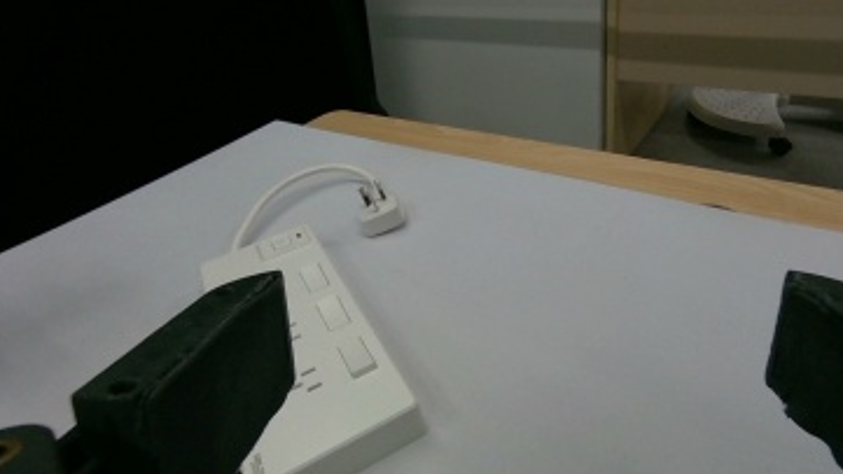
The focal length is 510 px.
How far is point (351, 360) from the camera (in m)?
0.278
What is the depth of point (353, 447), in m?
0.242
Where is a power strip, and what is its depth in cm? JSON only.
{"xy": [346, 419], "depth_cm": 24.8}
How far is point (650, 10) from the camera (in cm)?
133.6
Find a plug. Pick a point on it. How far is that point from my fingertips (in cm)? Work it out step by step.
Where the fingertips would meet: at (522, 283), depth ≈ 11.2 cm
Plug: at (381, 215), depth ≈ 41.2 cm
Ahead = object depth − fingertip depth = 41.2 − 11.2 = 30.0 cm
Right of the fingertips ≈ -9.0 cm
Down from the fingertips ≈ -3.7 cm
Distance = √(ahead² + right² + down²) = √(30.0² + (-9.0)² + (-3.7)²) = 31.5 cm
